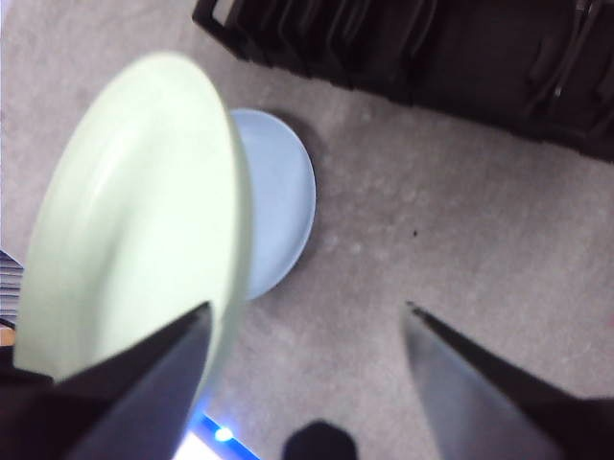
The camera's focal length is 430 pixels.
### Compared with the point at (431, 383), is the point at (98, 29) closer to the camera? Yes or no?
no

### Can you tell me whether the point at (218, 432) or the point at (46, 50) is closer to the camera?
the point at (218, 432)

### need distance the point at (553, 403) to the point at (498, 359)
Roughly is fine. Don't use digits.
three centimetres

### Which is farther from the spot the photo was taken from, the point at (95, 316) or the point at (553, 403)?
the point at (95, 316)

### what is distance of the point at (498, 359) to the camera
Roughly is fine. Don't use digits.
ten centimetres

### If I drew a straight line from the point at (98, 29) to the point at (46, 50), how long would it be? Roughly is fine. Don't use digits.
eleven centimetres

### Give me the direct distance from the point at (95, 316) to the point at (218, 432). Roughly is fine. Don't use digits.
twenty-three centimetres

